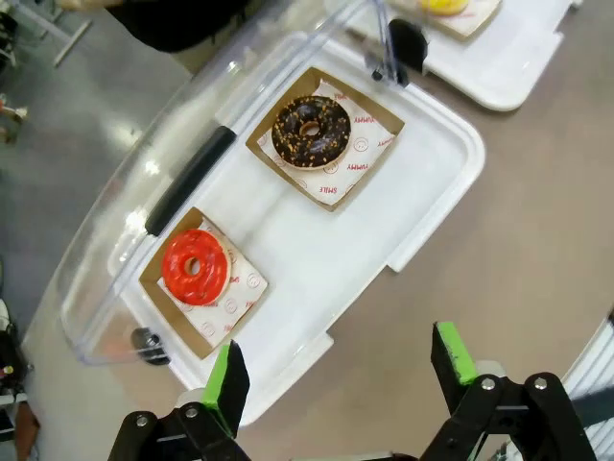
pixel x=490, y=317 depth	339 millimeters
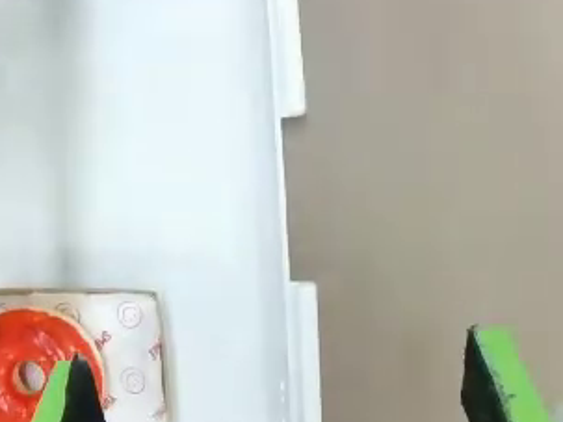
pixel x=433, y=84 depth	412 millimeters
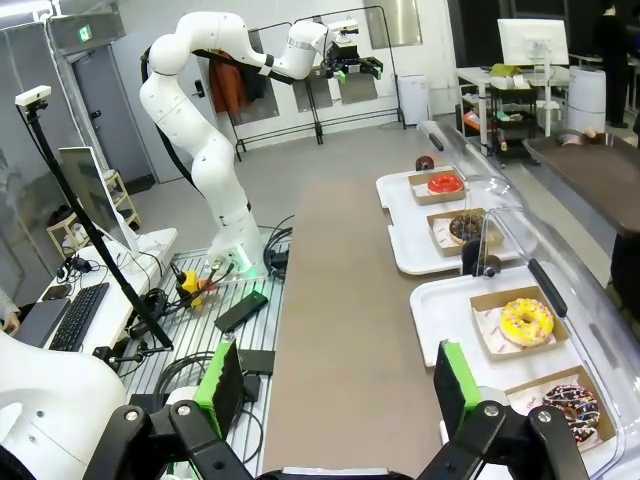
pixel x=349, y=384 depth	545 millimeters
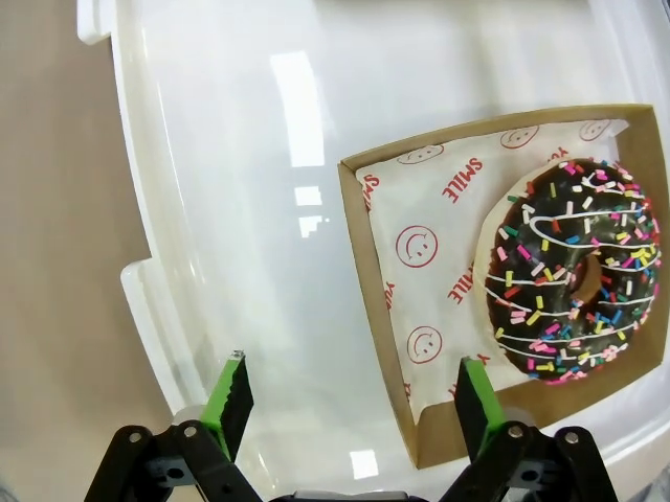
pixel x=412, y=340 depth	162 millimeters
